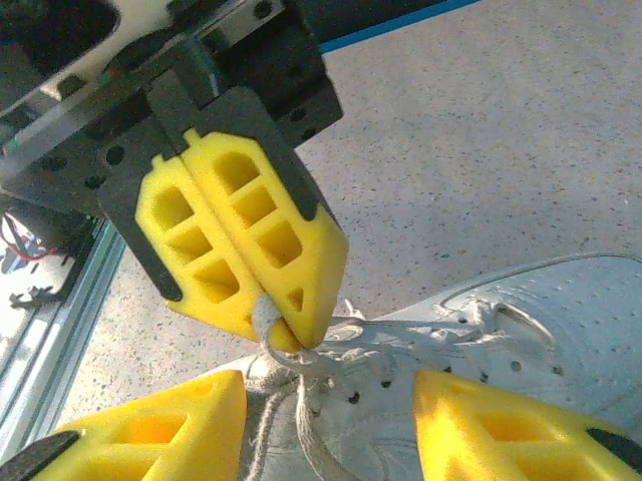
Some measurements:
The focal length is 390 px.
**Advance the TCP 80 mm along its approach direction: would it remain short of the shoe at column 545, row 333?
Options: No | Yes**
No

**Compute the lateral displacement of the shoe at column 545, row 333 from the center of the fingertips.
Options: left 84 mm | right 84 mm**
right 84 mm

